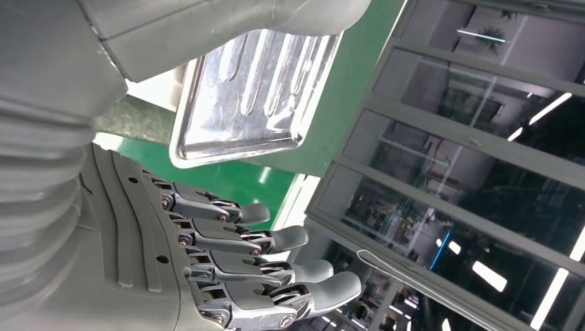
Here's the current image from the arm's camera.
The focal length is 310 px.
Estimate how far from the lens the spot at pixel (199, 147) is. I need it in millimeters.
Answer: 251 mm
